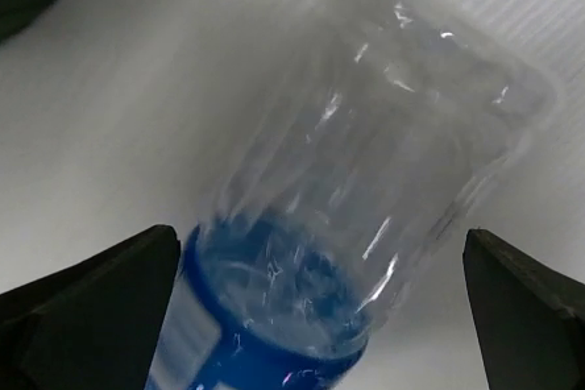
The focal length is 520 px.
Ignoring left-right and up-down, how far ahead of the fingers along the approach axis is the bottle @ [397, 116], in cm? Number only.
4.1
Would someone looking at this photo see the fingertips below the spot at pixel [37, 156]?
yes
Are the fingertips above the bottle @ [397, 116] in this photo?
no
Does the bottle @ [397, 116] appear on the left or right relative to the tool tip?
right
